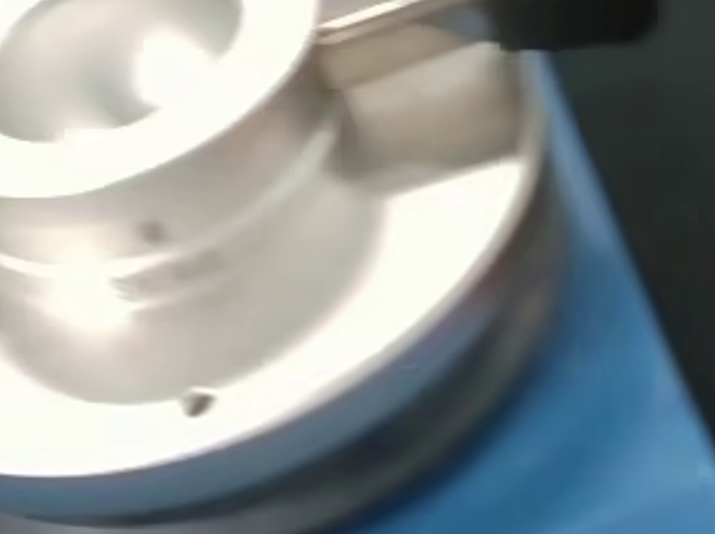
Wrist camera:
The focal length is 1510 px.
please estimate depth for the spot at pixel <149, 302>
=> Approximately 25.3 centimetres
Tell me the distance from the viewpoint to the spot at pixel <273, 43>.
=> Approximately 25.2 centimetres
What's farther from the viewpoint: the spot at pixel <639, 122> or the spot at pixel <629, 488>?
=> The spot at pixel <639, 122>
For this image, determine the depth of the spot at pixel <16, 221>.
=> Approximately 24.7 centimetres
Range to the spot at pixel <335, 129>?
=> Approximately 26.4 centimetres
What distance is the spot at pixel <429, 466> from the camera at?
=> Approximately 25.4 centimetres
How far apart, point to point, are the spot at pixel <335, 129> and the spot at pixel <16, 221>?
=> Approximately 5.8 centimetres
